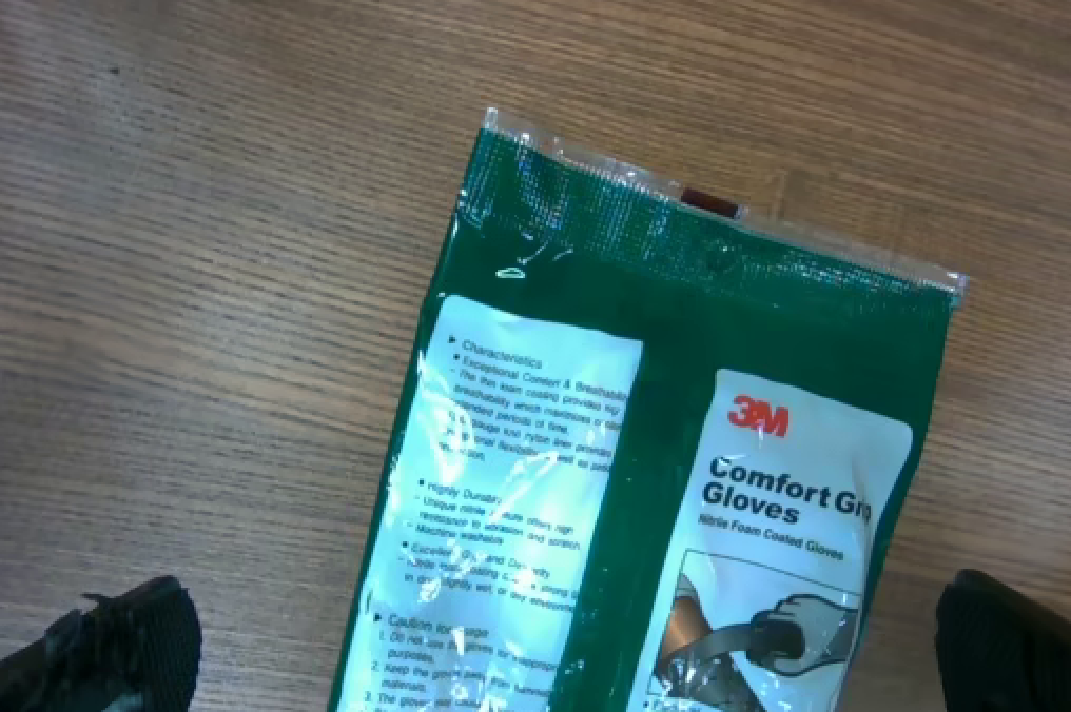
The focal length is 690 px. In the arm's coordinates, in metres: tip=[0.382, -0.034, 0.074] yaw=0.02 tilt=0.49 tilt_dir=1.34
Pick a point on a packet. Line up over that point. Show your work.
Packet: pixel (669, 397)
Where the gripper would land: (540, 517)
Error right in the picture: about 0.032 m
Error up in the picture: about 0.030 m
Picture right, in the arm's axes = (cos(yaw), sin(yaw)) = (cos(0.02), sin(0.02)) = (1.000, 0.020)
Picture up, in the arm's axes = (-sin(yaw), cos(yaw)) = (-0.020, 1.000)
Move = error right * picture right + error up * picture up = 0.032 * (1.000, 0.020) + 0.030 * (-0.020, 1.000) = (0.031, 0.031) m
Target = tip + move = (0.382, -0.034) + (0.031, 0.031) = (0.413, -0.003) m
Distance to move = sqrt(0.031^2 + 0.031^2) = 0.044 m
Already lined up (within 0.02 m)? 0.044 >= 0.02, so no
